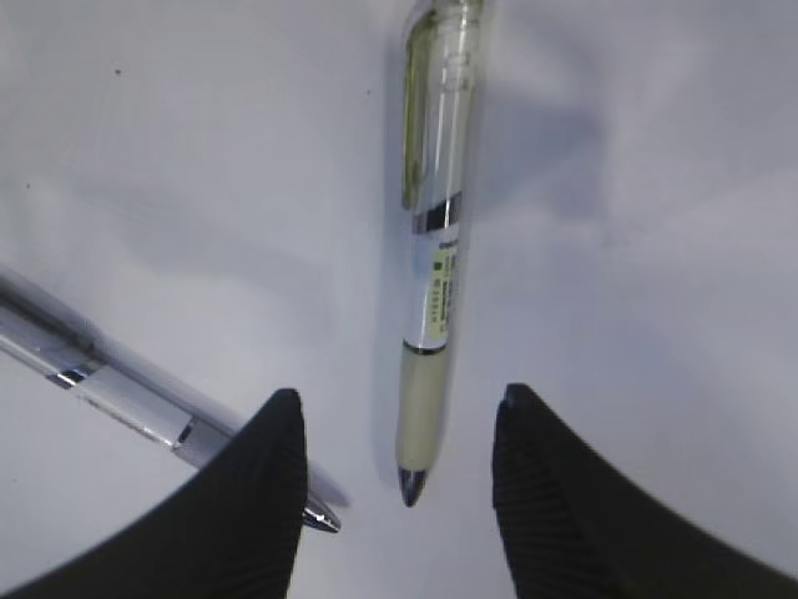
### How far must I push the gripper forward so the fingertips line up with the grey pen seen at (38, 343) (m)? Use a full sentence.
Measured along the approach axis, the fingertips are short of the grey pen seen at (38, 343) by 0.055 m.

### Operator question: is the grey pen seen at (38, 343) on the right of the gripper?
no

